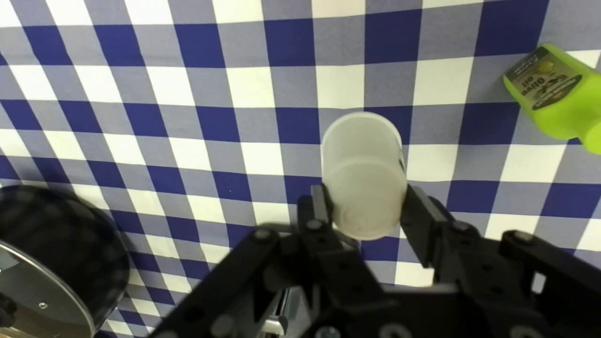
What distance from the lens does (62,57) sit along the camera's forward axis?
1.209 ft

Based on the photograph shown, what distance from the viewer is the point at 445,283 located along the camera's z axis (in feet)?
0.380

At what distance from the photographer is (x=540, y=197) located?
0.341m

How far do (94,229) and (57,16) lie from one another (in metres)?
0.278

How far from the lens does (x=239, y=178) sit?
16.08 inches

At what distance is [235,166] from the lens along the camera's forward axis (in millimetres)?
401

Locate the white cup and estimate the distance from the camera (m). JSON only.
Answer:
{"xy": [364, 173], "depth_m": 0.149}

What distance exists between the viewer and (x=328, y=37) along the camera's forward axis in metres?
0.303

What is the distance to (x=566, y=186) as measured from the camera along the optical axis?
329 mm

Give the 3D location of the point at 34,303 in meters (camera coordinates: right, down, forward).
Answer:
(-0.374, 0.188, 0.483)

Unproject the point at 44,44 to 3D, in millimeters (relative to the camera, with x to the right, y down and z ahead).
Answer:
(-271, -133, 364)

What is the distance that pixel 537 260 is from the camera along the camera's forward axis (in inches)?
4.29

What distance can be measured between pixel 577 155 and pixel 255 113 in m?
0.304

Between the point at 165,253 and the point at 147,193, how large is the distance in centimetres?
11.3

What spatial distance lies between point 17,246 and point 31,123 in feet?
0.490

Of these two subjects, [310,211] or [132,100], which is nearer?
[310,211]

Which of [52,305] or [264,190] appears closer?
[264,190]

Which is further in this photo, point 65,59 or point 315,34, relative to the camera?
point 65,59
